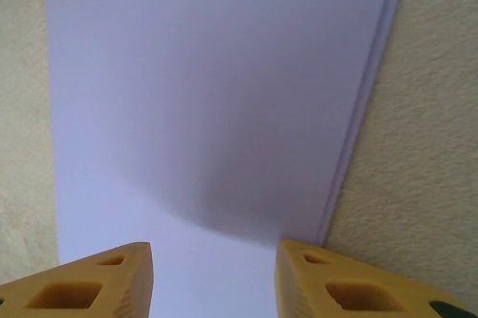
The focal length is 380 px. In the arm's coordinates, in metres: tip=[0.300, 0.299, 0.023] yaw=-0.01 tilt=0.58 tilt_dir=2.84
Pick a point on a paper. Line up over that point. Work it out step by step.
Paper: pixel (218, 26)
Where the gripper would land: (235, 238)
Error right in the picture ≈ -0.005 m
Error up in the picture ≈ 0.056 m
Picture right, in the arm's axes = (cos(yaw), sin(yaw)) = (cos(-0.01), sin(-0.01)) = (1.000, -0.010)
Picture up, in the arm's axes = (-sin(yaw), cos(yaw)) = (0.010, 1.000)
Move = error right × picture right + error up × picture up = -0.005 × (1.000, -0.010) + 0.056 × (0.010, 1.000) = (-0.004, 0.056) m
Goal = tip + move = (0.300, 0.299) + (-0.004, 0.056) = (0.296, 0.355) m
Distance to move = √((-0.004)² + 0.056²) = 0.056 m
Lined up before the move (within 0.02 m)? 0.056 ≥ 0.02, so no
